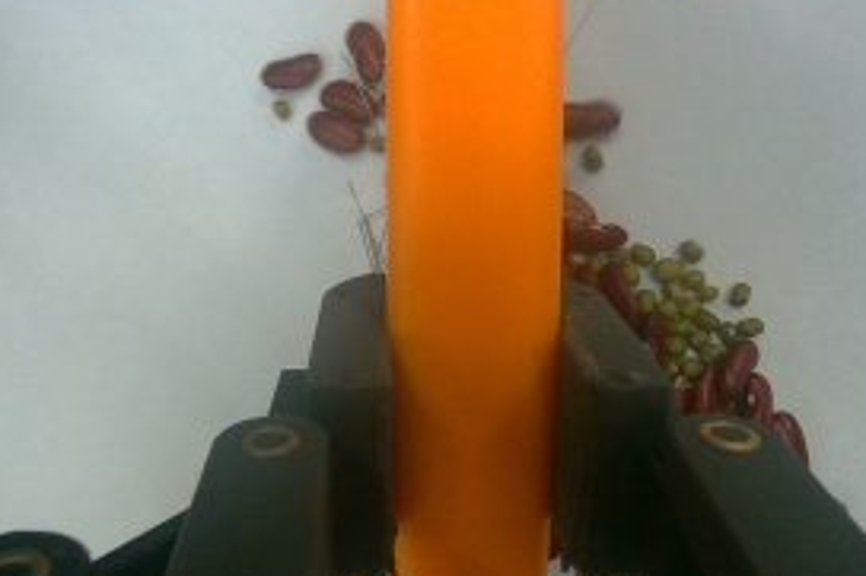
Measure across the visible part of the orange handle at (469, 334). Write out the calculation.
Real size ≈ 1.9 cm
Opposite edges: (390, 334), (558, 334)
Size in the image = 558 − 390 = 168 px
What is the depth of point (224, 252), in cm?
18.3
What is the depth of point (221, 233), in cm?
18.3
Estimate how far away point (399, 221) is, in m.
0.074
